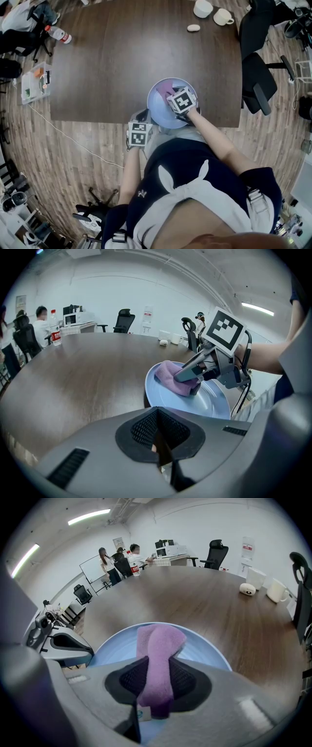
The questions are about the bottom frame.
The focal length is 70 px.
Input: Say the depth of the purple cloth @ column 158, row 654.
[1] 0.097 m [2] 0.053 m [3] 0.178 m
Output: [1]
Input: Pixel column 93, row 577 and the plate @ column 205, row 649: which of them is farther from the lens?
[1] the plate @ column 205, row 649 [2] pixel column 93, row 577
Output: [2]
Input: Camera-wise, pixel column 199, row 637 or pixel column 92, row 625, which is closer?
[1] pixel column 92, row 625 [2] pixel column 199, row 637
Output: [2]
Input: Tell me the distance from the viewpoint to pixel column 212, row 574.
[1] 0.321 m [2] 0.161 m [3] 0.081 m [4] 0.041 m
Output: [1]
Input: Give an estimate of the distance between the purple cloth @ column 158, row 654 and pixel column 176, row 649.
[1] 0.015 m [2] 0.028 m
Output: [2]
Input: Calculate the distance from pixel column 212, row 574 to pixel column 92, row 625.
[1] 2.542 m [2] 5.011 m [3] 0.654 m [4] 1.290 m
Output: [3]
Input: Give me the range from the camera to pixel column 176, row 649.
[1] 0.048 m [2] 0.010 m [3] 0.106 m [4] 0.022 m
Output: [3]
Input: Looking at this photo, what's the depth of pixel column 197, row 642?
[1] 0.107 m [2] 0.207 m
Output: [1]
